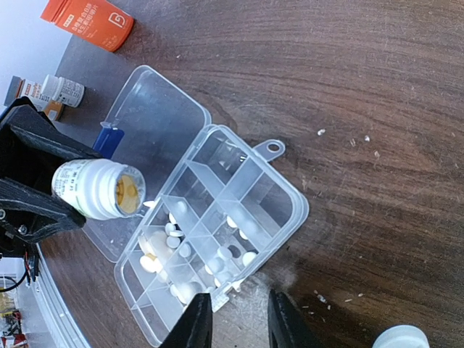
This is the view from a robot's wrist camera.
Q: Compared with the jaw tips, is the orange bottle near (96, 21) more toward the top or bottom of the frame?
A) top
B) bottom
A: A)
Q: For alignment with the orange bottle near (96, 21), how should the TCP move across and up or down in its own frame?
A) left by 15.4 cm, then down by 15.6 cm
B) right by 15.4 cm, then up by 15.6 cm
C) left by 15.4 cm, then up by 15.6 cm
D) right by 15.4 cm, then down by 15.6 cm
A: C)
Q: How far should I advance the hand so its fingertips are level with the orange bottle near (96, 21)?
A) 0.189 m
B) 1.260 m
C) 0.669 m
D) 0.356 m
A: A)
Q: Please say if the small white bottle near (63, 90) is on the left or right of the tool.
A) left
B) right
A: A)
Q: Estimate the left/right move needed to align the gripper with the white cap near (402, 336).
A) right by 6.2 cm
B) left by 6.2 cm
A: A)
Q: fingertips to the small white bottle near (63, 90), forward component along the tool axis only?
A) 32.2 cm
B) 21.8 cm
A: B)
